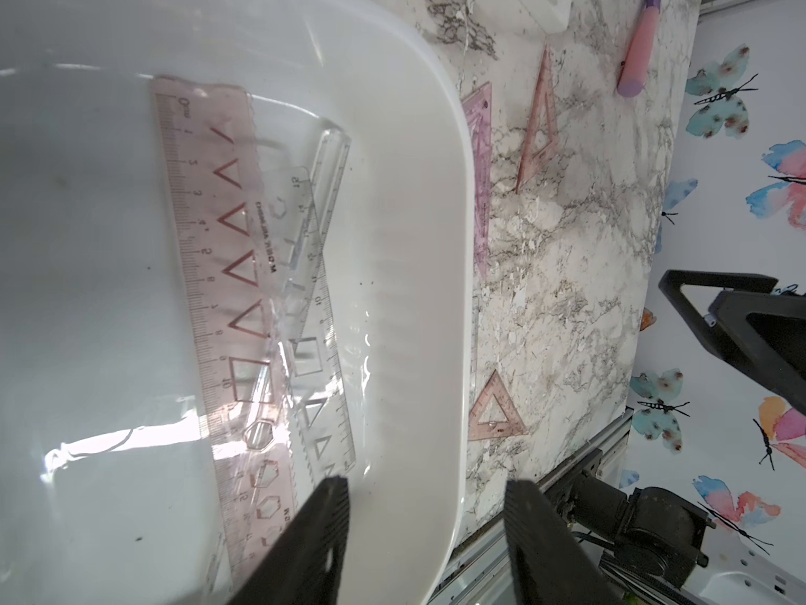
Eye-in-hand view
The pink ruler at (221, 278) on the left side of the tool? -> yes
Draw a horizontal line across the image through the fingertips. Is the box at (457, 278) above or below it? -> above
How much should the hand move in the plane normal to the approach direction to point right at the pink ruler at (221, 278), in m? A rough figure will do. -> left 0.08 meters, up 0.03 meters
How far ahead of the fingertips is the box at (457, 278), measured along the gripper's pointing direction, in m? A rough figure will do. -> 0.09 meters
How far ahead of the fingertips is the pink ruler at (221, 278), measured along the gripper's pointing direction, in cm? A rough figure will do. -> 7 centimeters
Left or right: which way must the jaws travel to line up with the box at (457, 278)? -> right
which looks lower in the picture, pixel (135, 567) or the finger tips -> pixel (135, 567)
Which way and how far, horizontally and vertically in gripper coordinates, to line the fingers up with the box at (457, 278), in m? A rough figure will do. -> right 0.01 meters, up 0.02 meters
